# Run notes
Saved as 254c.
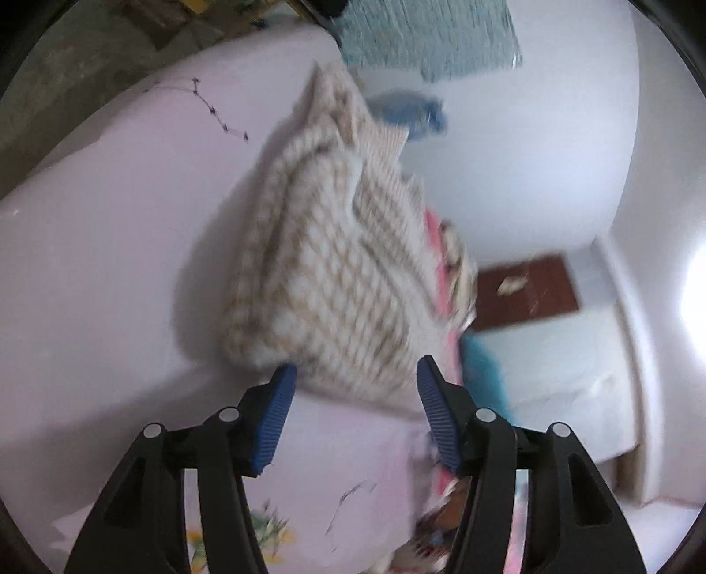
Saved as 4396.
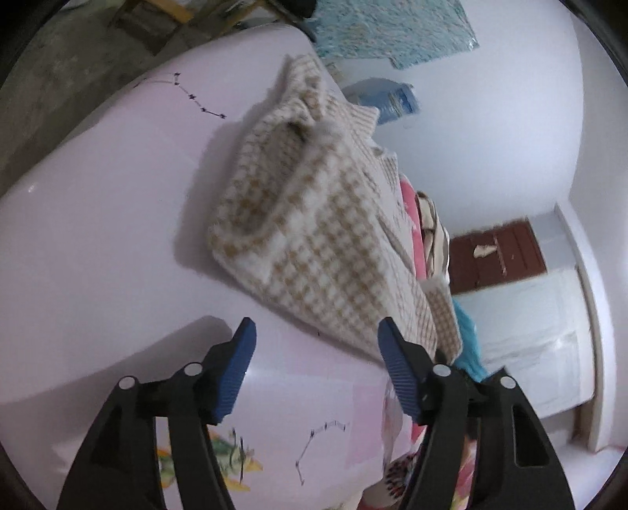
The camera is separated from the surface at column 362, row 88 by 5ft.
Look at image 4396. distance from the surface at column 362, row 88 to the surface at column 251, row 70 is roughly 5ft
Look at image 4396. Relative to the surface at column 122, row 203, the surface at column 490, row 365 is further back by 6ft.
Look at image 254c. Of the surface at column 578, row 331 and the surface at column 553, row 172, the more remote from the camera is the surface at column 578, row 331.
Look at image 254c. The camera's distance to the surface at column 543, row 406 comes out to 7ft.
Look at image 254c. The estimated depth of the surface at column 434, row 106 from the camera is 4ft.
